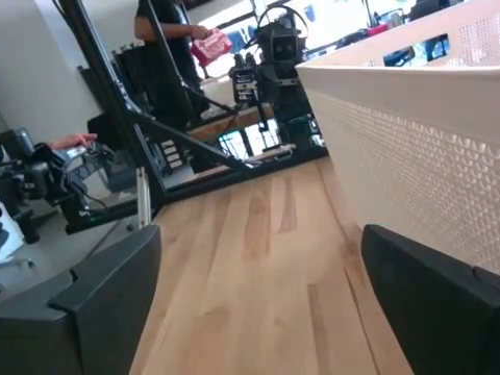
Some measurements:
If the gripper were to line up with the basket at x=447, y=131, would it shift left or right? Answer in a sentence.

To reach the basket at x=447, y=131, the hand has to go right.

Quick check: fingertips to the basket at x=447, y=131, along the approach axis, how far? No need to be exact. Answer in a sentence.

Moving straight along its axis, the tool tip reaches the level of the basket at x=447, y=131 after 3 centimetres.

